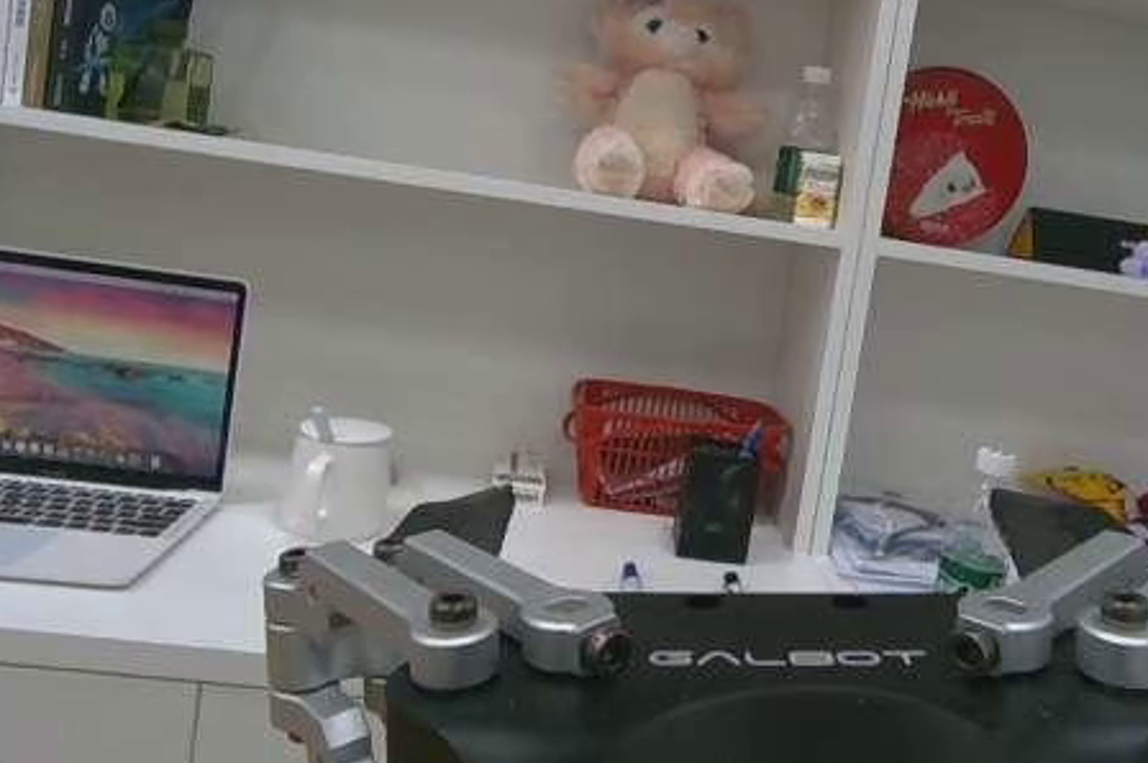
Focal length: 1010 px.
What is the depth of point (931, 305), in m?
1.311
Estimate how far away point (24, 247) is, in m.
1.179
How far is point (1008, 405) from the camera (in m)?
1.334
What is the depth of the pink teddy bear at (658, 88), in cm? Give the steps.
Physical size ≈ 21.1 cm
Edges: (569, 77), (752, 100)
Size in pixels = √((752 − 569)² + (100 − 77)²) = 184 px
Distance = focal length × physical size ÷ size in pixels = 1010 × 21.1 ÷ 184 = 115.8 cm
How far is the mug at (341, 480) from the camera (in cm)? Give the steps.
Physical size ≈ 8.7 cm
Edges: (290, 480), (390, 480)
Size in pixels = 390 − 290 = 100 px
Distance = focal length × physical size ÷ size in pixels = 1010 × 8.7 ÷ 100 = 87.9 cm
